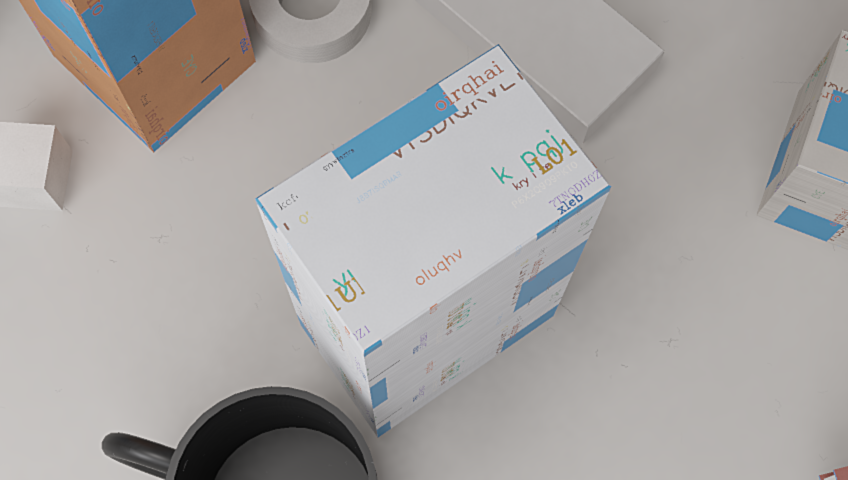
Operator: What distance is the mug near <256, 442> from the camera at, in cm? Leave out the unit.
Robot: 53.8
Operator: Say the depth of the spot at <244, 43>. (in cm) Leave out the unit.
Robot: 57.5
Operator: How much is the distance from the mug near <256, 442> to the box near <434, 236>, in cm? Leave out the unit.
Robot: 19.0
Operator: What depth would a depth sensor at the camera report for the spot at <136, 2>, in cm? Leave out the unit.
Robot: 47.7
